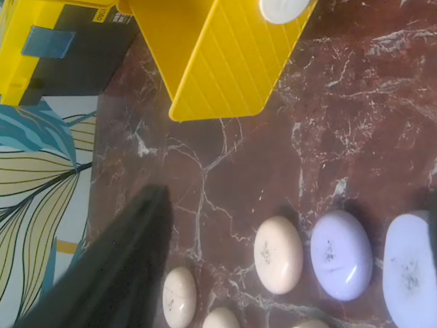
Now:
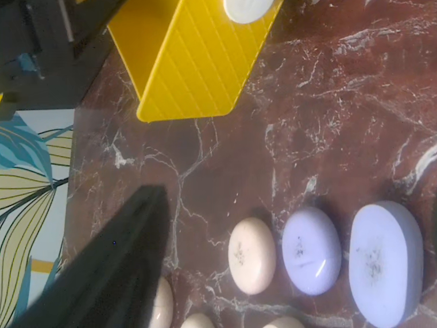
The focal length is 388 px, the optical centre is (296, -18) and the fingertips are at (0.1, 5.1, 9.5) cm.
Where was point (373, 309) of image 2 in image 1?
[408, 322]
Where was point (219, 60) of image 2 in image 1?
[252, 60]
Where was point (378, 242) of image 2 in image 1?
[416, 254]
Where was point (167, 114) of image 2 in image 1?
[198, 113]
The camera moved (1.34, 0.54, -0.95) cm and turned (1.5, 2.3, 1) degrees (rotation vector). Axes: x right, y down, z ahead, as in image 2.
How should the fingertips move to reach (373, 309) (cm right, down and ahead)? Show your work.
Match in image 1: (408, 322)
Lens distortion: small
Without the rotation = (408, 322) rotated by (-1.5, -2.3, -1) degrees = (400, 334)
Disparity in x = 400 - 373 = 27 px
Pixels from centre = 400 - 296 = 104 px
Depth = (focal length × move right - pixels from centre × move ahead) / disparity = (388 × 1.34 - 104 × (-0.95)) / 27 = (519.92 - (-98.8)) / 27 = 618.72 / 27 = 22.9 cm
Right of the camera ≈ 4.6 cm
Down from the camera ≈ 18.1 cm
Offset = (right, down, depth) - fingertips = (4.6, 18.1, 22.9) - (0.1, 5.1, 9.5) = (4.5, 13.0, 13.4) cm
Between the fingers? no
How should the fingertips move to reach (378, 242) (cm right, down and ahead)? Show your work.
Match in image 1: (416, 254)
Lens distortion: small
Without the rotation = (416, 254) rotated by (-1.5, -2.3, -1) degrees = (406, 264)
Disparity in x = 406 - 378 = 28 px
Pixels from centre = 406 - 296 = 110 px
Depth = (focal length × move right - pixels from centre × move ahead) / disparity = (388 × 1.34 - 110 × (-0.95)) / 28 = (519.92 - (-104.5)) / 28 = 624.42 / 28 = 22.3 cm
Right of the camera ≈ 4.8 cm
Down from the camera ≈ 14.0 cm
Offset = (right, down, depth) - fingertips = (4.8, 14.0, 22.3) - (0.1, 5.1, 9.5) = (4.7, 8.9, 12.8) cm
Between the fingers? no
